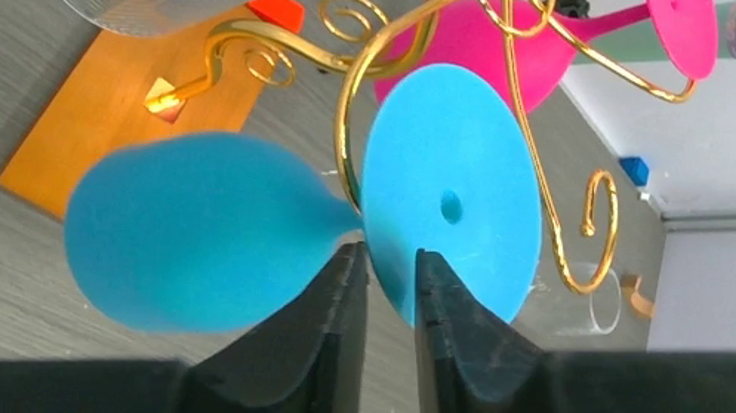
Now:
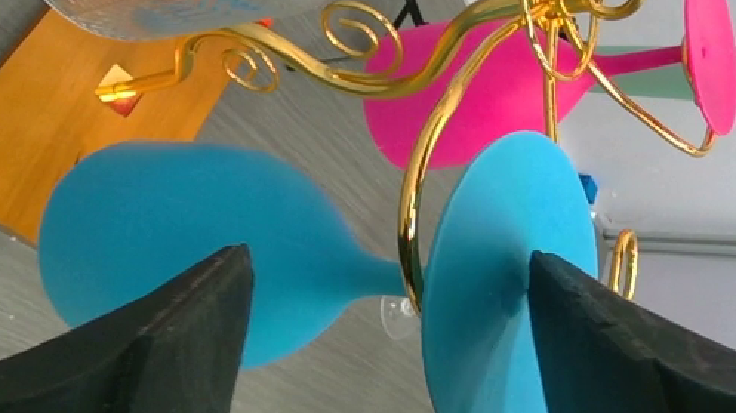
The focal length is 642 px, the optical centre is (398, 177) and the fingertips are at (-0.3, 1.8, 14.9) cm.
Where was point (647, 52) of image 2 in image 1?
[621, 12]
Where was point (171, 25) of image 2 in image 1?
[170, 20]
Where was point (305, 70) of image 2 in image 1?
[316, 61]
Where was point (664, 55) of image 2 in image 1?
[635, 12]
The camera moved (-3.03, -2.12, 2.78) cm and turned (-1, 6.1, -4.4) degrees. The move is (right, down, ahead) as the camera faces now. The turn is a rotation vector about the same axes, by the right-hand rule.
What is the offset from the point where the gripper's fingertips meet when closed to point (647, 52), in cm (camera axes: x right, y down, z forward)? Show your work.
Same point in image 1: (621, 12)
Lens distortion: small
Without the rotation = (621, 12) rotated by (1, -6.1, 4.4) degrees = (560, 20)
Parallax in x = 560 - 647 = -87 px
Pixels from centre = 560 - 398 = 162 px
Depth = (focal length · move right - pixels from centre · move ahead) / parallax = (642 · (-3.03) - 162 · 2.78) / (-87) = (-1945.26 - 450.36) / (-87) = -2395.62 / (-87) = 27.5 cm
Right of the camera = (x - centre x) · depth / focal length = (647 - 398) · 27.5 / 642 = 10.7 cm
Down from the camera = (y - centre y) · depth / focal length = (52 - 177) · 27.5 / 642 = -5.4 cm
Offset = (right, down, depth) - fingertips = (10.7, -5.4, 27.5) - (-0.3, 1.8, 14.9) = (11.0, -7.2, 12.6) cm
Between the fingers? no
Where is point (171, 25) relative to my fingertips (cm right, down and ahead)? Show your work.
Same point in image 1: (170, 20)
Lens distortion: small
Without the rotation = (170, 20) rotated by (1, -6.1, 4.4) degrees = (103, -20)
Parallax in x = 103 - 171 = -68 px
Pixels from centre = 103 - 398 = -295 px
Depth = (focal length · move right - pixels from centre · move ahead) / parallax = (642 · (-3.03) - (-295) · 2.78) / (-68) = (-1945.26 - (-820.1)) / (-68) = -1125.16 / (-68) = 16.5 cm
Right of the camera = (x - centre x) · depth / focal length = (171 - 398) · 16.5 / 642 = -5.8 cm
Down from the camera = (y - centre y) · depth / focal length = (25 - 177) · 16.5 / 642 = -3.9 cm
Offset = (right, down, depth) - fingertips = (-5.8, -3.9, 16.5) - (-0.3, 1.8, 14.9) = (-5.5, -5.7, 1.6) cm
Between the fingers? no
